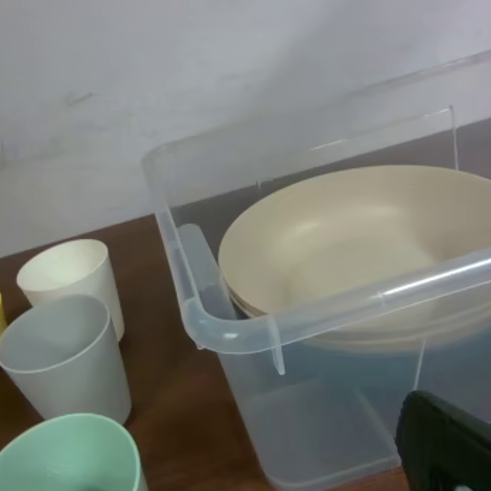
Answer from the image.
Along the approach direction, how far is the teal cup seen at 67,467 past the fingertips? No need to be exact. Looks like 4 in.
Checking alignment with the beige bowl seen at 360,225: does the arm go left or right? It's right for the beige bowl seen at 360,225.
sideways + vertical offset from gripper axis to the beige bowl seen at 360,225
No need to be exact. Go 6 in to the right and 3 in down.
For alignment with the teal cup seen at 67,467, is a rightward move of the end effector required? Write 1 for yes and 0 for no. 0
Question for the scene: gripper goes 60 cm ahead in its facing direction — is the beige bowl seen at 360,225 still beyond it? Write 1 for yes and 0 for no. 0
